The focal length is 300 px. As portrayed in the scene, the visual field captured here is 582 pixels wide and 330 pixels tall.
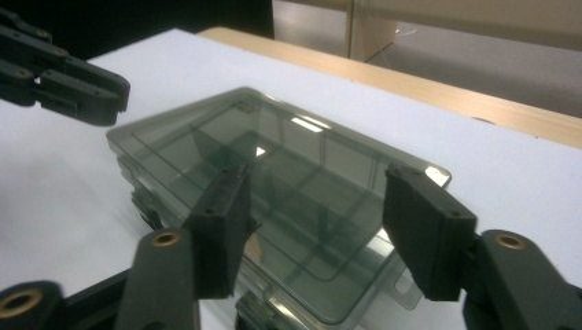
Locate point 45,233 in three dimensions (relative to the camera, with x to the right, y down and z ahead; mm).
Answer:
(-190, 53, 231)

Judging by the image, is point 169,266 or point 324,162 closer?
point 169,266

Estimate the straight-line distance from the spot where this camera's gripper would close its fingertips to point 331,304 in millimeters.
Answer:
100

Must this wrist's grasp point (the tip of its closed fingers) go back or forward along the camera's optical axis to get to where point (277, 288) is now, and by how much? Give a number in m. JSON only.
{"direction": "forward", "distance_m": 0.023}

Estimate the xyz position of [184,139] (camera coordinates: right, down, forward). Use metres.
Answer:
(-0.091, -0.022, 0.257)

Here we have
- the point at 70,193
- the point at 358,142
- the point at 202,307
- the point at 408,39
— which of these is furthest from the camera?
the point at 408,39

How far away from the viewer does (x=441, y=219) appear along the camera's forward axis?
0.072 m

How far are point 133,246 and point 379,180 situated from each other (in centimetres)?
19.0

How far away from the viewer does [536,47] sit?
1827mm

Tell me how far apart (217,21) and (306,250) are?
44.43 inches

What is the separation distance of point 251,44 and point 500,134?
42.6 centimetres

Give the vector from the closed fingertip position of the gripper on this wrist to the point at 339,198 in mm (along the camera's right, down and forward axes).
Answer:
(30, 20, 125)

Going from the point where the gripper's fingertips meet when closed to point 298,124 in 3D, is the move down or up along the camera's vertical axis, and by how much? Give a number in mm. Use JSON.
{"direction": "up", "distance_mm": 42}

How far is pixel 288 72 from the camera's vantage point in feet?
1.344

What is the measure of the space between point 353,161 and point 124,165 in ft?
0.570

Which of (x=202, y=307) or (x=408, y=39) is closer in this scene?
(x=202, y=307)

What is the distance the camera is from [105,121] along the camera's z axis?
0.636ft

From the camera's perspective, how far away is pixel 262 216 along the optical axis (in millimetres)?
228

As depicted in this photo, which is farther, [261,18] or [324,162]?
[261,18]

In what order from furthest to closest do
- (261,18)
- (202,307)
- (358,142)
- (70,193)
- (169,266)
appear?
1. (261,18)
2. (70,193)
3. (358,142)
4. (202,307)
5. (169,266)

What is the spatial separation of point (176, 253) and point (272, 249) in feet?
0.496

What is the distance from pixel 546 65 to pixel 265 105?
2060 mm

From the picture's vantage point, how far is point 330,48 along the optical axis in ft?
6.571

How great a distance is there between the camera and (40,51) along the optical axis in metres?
0.194

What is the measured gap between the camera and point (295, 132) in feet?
0.878

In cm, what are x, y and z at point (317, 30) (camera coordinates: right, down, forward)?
(20.6, -101.3, 225.5)

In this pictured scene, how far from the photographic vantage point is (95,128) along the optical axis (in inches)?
13.13
